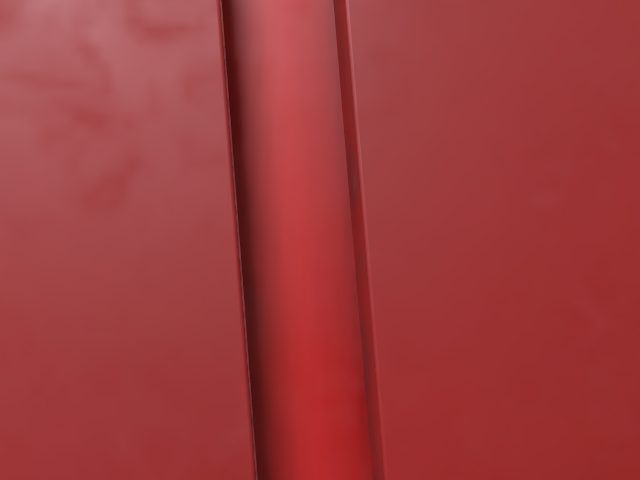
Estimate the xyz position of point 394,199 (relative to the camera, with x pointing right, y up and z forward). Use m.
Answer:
(0.036, 0.020, 0.283)

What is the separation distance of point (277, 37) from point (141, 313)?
0.551 ft

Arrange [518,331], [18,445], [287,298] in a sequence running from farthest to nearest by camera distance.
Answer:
[287,298] > [518,331] > [18,445]

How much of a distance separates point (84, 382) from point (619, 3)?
0.322m

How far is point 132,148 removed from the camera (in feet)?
0.888

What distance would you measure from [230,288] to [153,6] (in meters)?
0.137

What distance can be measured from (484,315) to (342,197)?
0.326ft

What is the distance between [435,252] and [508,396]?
0.079 metres

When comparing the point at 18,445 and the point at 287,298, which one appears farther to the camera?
the point at 287,298

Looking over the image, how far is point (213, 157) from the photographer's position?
10.81 inches

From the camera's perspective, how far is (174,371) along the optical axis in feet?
0.881

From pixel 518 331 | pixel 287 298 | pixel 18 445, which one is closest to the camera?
pixel 18 445

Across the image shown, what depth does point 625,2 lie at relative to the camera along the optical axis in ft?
0.989

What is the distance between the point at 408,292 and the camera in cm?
28.2

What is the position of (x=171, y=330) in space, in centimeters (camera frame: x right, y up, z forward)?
(-6.8, -4.2, 26.9)

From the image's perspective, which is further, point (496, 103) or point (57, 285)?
point (496, 103)

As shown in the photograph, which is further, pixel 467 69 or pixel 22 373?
pixel 467 69

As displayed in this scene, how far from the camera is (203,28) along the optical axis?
277mm

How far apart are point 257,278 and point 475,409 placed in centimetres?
13.0

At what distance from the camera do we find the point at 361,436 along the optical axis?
1.056 feet

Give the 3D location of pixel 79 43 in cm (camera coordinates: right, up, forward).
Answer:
(-11.1, 9.1, 27.0)

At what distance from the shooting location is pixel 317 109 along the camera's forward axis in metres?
0.327

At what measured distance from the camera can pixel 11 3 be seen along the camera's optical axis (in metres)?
0.267
